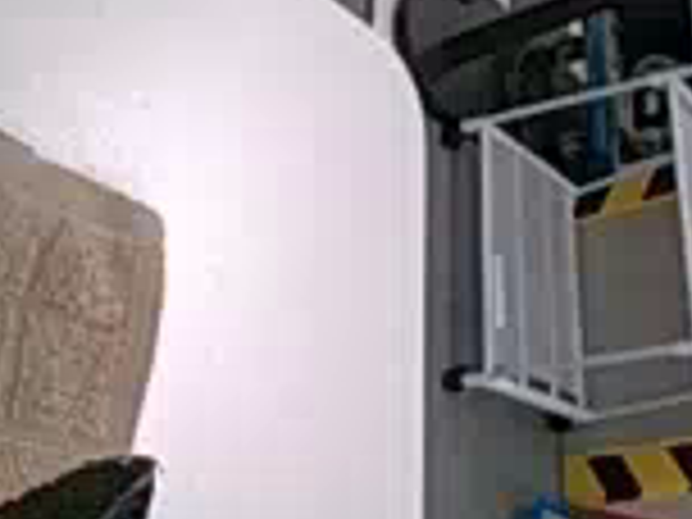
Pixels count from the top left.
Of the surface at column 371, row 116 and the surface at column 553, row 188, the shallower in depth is the surface at column 371, row 116.
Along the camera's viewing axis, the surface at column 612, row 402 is 6.7 feet out.
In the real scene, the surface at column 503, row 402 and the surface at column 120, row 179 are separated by 5.7 feet, point to point.
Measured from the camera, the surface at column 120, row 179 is 1.0 feet away.
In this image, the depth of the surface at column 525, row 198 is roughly 6.8 feet.
